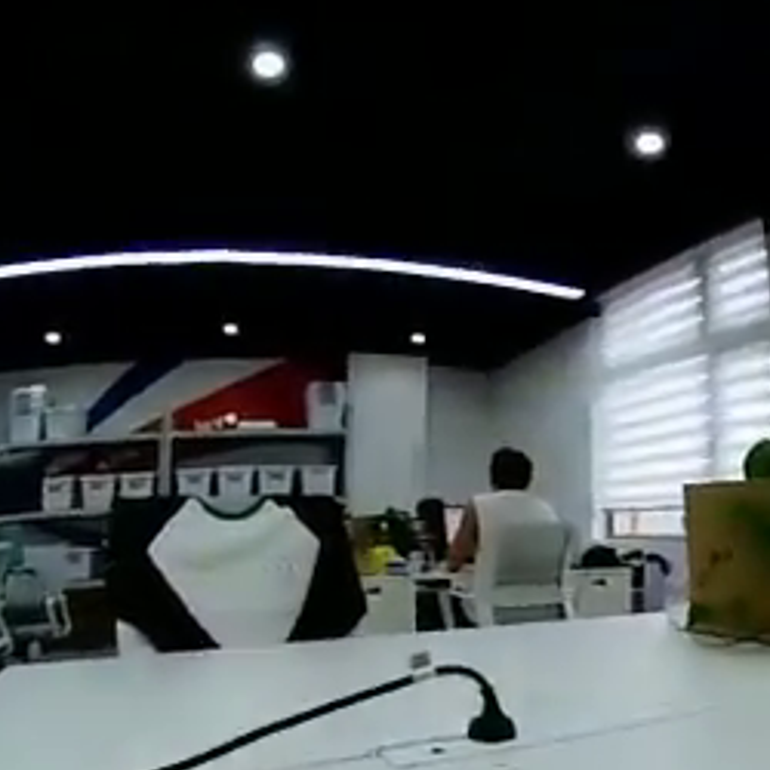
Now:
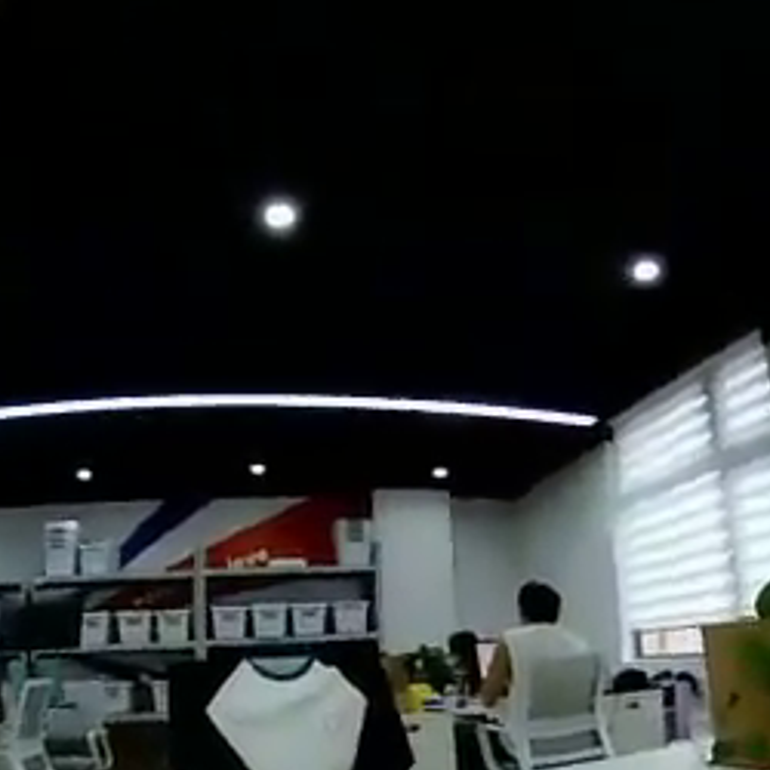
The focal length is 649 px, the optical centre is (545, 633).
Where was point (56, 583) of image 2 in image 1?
[20, 448]
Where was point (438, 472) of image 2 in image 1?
[416, 338]
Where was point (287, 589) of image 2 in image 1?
[255, 452]
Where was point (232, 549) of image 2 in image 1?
[201, 412]
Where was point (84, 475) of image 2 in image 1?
[53, 339]
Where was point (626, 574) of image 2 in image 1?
[603, 451]
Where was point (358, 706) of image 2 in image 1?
[311, 549]
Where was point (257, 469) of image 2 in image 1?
[230, 329]
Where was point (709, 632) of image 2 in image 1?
[693, 493]
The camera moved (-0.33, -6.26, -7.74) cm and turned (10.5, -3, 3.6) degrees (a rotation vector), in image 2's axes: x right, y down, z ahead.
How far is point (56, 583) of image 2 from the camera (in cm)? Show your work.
Match in image 1: (20, 448)
Lens distortion: too large to triangulate
Estimated depth ~ 387.2 cm
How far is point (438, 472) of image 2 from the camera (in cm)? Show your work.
Match in image 1: (416, 338)
Lens distortion: too large to triangulate
Estimated depth ~ 530.6 cm
